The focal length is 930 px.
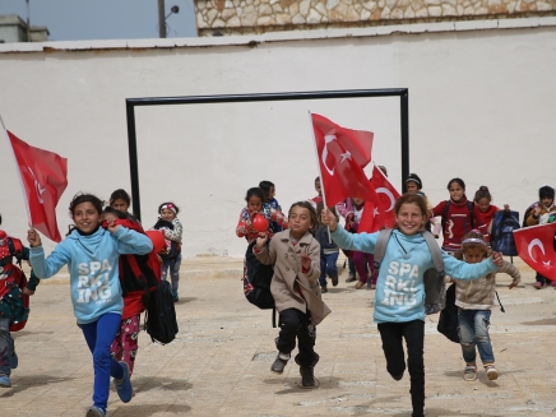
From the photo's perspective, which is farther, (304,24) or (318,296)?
(304,24)

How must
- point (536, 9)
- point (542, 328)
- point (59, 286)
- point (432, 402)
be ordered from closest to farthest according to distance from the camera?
point (432, 402)
point (542, 328)
point (59, 286)
point (536, 9)

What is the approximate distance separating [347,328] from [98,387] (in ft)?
15.7

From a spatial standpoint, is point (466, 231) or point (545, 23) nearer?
point (466, 231)

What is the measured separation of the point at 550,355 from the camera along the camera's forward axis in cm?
863

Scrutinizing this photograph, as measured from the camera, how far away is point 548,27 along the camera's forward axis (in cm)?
1701

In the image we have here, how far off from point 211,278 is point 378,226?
7.79 meters

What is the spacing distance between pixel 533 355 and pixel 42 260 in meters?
4.75

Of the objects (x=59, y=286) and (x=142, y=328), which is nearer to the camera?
(x=142, y=328)

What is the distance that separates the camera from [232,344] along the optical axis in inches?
385

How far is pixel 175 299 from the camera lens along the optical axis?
1325cm

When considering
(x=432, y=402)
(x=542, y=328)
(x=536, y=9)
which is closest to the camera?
(x=432, y=402)

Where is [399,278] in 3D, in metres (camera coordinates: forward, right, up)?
(6.25, 0.82, -0.47)

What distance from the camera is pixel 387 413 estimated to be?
6630 millimetres

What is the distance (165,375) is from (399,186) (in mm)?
9932

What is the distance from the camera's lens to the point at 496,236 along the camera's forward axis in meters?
13.2

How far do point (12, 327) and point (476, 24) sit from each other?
1147cm

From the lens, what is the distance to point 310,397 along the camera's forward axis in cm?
726

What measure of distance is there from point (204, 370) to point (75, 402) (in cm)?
147

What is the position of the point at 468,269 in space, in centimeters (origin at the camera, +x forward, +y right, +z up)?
(631, 130, -42)

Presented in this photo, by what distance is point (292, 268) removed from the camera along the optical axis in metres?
7.48

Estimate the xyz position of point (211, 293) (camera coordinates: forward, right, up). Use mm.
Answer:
(14328, -1031, -1316)

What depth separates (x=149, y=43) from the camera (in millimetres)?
17586
